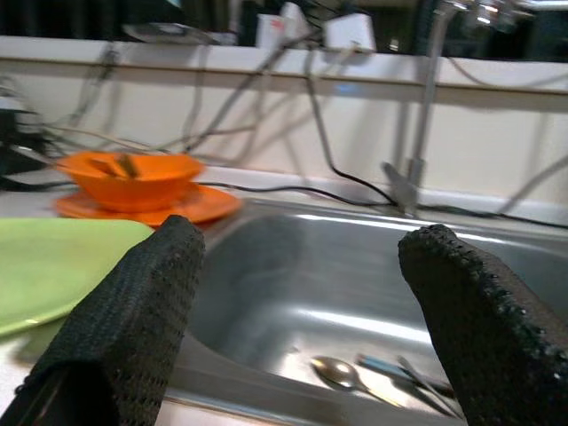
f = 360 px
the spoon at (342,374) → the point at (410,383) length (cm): 9
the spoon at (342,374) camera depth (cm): 46
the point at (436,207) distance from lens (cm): 58
